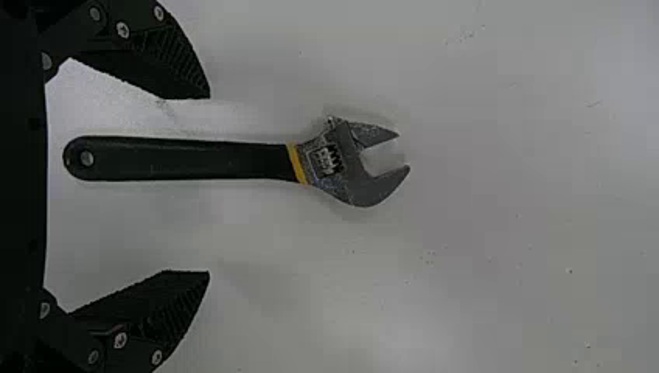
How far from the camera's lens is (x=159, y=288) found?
14.6cm

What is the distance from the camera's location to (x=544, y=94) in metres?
0.193

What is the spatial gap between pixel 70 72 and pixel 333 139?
15.2cm

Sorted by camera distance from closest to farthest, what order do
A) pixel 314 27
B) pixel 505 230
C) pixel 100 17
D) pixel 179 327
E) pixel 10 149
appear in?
1. pixel 10 149
2. pixel 100 17
3. pixel 179 327
4. pixel 314 27
5. pixel 505 230

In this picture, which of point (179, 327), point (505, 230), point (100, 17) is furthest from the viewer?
point (505, 230)

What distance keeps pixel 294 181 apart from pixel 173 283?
0.259 ft

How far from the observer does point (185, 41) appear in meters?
0.146

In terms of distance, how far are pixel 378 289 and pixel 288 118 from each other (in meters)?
0.118

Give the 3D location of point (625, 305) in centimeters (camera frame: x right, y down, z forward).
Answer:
(18.9, 7.7, 21.4)

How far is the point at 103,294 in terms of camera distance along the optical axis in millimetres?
207

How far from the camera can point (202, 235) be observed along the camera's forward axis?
7.97 inches

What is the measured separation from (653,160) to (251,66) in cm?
24.3

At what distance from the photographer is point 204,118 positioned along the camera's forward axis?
0.192m

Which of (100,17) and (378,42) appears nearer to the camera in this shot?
(100,17)

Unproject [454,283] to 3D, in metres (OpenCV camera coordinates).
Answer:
(0.078, 0.062, 0.210)

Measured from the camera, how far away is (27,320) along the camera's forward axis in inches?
3.48

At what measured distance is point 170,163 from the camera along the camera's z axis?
187 millimetres

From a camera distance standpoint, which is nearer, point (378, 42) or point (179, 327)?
point (179, 327)

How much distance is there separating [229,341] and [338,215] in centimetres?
10.7

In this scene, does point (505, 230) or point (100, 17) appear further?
point (505, 230)

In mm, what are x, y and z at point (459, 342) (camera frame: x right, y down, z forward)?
(84, 102, 216)

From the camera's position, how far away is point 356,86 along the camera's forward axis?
0.190 meters

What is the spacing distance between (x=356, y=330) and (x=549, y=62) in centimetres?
19.6
